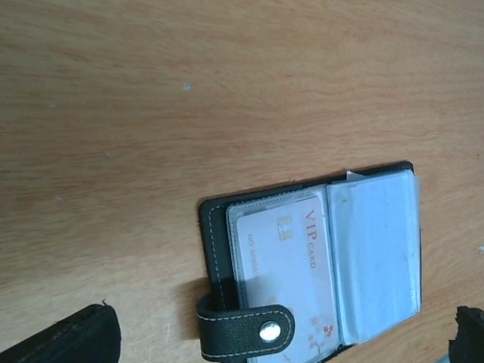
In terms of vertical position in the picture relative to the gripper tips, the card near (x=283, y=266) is further up.
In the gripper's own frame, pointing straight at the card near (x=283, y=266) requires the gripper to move down.
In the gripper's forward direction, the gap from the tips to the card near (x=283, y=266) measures 8.1 centimetres.
